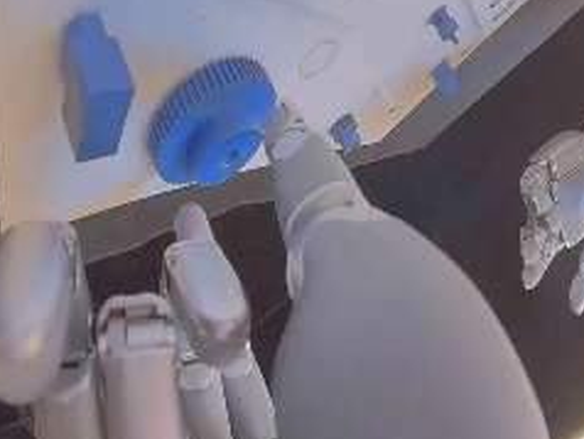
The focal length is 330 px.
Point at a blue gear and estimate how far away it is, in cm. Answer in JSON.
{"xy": [212, 123], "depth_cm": 12.0}
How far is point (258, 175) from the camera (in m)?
0.25
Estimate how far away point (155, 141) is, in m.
0.12
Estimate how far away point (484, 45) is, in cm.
31.1
